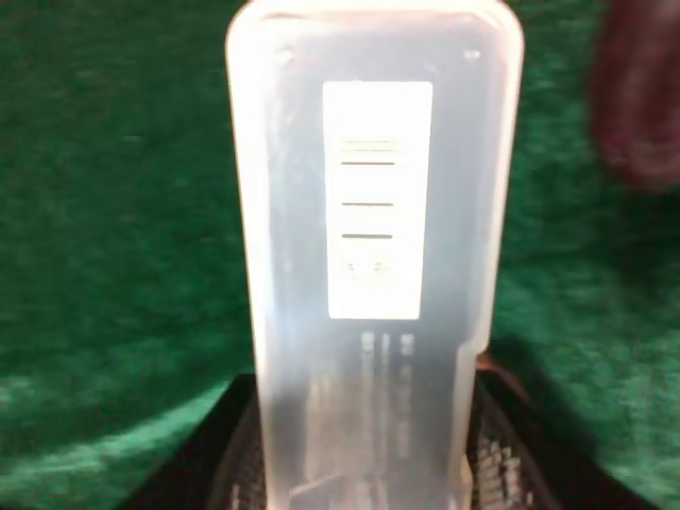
Query: Need the camera-distance difference: the spot at (x=130, y=452) minus the spot at (x=551, y=439). (Unit: inches) Tell me briefly.
Result: Looks like 9.2 in.
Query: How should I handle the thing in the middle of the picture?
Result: gently, without squeezing too hard
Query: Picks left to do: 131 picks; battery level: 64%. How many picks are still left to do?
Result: 131 picks
Query: Does the spot at (x=158, y=317) lie farther from the camera than the spot at (x=659, y=253)? (Y/N)
Result: Y.
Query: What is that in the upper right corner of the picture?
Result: It is a blurry, dark maroon object with a rounded end.
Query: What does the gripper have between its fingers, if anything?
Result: a translucent plastic case
Query: The spot at (x=615, y=215) closer than 6.1 in to the lens? (Y/N)
Result: N.
Query: Is the spot at (x=643, y=96) further away from the camera than the spot at (x=174, y=417)? (Y/N)
Result: N.
